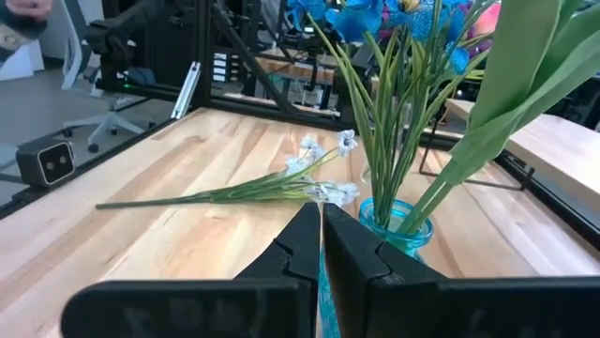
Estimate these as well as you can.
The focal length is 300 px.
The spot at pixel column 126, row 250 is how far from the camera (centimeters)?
The camera is 30.2 cm from the spot at pixel column 126, row 250.
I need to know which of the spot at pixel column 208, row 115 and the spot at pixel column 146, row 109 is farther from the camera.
The spot at pixel column 146, row 109 is deeper.
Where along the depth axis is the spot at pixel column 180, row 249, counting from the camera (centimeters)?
31.4 cm or so.
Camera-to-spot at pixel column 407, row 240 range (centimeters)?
Approximately 17.8 cm.
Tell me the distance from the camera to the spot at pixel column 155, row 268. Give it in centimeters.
That's 28.8 cm.
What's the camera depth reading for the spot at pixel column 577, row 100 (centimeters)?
It's roughly 325.2 cm from the lens.
